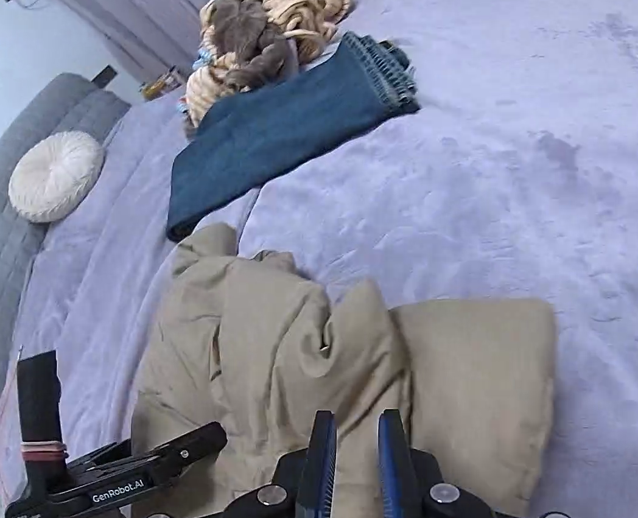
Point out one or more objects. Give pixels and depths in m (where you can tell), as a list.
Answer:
- round white cushion (53, 175): 0.948 m
- jacket (272, 351)

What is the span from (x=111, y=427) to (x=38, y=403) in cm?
23.2

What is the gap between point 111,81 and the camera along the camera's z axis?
1.719 metres

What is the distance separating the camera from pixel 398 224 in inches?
12.48

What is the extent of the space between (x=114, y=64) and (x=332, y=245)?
216.1 centimetres

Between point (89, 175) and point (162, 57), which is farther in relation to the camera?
point (162, 57)

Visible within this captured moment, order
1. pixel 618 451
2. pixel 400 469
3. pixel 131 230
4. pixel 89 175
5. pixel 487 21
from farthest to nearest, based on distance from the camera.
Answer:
pixel 89 175 → pixel 131 230 → pixel 487 21 → pixel 618 451 → pixel 400 469

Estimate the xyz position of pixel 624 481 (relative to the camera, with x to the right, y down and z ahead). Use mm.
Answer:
(163, 111, 122)

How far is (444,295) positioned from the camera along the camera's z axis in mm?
254

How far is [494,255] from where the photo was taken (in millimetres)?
250

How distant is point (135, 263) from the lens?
541 millimetres

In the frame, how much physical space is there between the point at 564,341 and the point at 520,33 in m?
0.472

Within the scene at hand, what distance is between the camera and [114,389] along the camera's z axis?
1.275 feet

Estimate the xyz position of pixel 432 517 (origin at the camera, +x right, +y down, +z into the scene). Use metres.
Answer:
(0.023, 0.052, 0.060)

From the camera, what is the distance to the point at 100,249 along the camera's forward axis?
657 millimetres

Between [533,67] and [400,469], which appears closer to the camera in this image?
[400,469]

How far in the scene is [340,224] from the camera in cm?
35.8

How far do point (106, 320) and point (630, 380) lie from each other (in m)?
0.622
